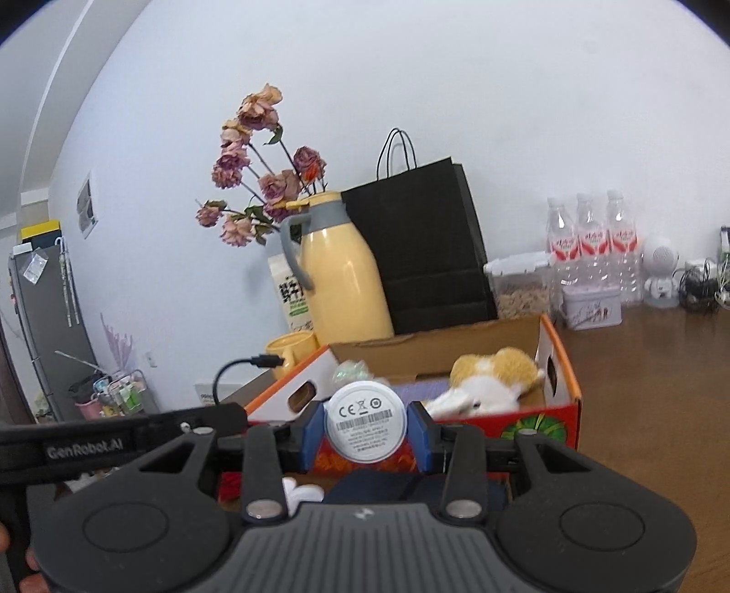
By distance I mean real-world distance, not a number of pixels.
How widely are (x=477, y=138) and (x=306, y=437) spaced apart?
2.245ft

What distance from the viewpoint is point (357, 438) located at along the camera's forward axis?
5.12 inches

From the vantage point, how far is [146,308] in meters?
1.368

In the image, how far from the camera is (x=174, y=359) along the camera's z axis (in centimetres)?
136.8

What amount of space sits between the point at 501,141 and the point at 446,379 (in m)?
0.482

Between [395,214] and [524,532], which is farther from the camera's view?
[395,214]

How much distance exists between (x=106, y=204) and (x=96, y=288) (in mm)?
614

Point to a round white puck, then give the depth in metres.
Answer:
(366, 421), 0.133 metres

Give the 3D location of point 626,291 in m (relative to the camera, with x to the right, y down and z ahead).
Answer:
(0.493, -0.071, 0.499)

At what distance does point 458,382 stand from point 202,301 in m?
1.057

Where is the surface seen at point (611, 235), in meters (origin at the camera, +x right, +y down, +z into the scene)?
(0.453, -0.173, 0.489)

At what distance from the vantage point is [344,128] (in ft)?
2.282

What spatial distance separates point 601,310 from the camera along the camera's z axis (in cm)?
46.6

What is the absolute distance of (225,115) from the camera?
2.731ft

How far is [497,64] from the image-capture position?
496mm

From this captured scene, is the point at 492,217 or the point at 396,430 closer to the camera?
the point at 396,430

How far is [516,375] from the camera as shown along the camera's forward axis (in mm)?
338
